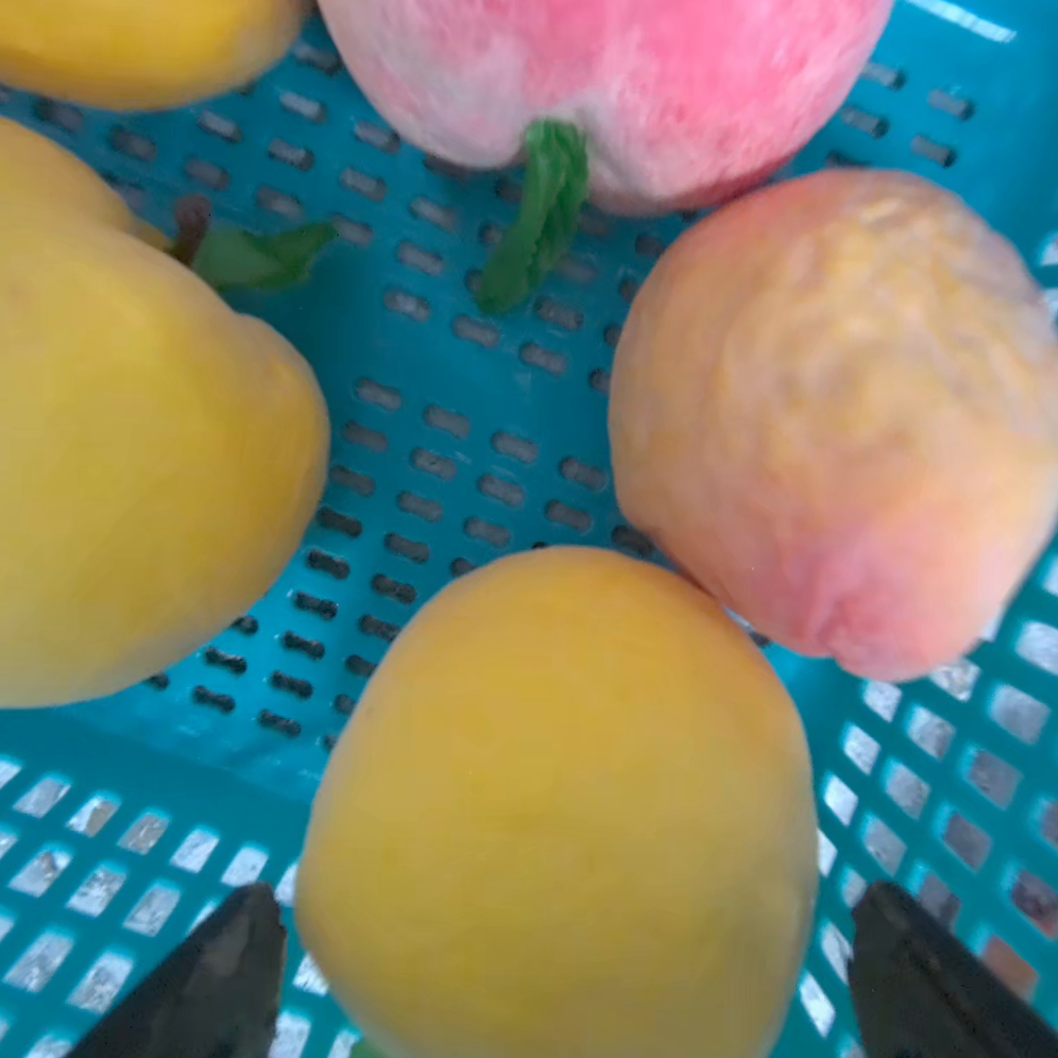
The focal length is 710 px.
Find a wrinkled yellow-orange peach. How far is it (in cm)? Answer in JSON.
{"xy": [838, 388], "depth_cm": 8.5}
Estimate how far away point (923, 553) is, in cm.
8.3
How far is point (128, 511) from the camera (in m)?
0.09
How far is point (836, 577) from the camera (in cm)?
8.6
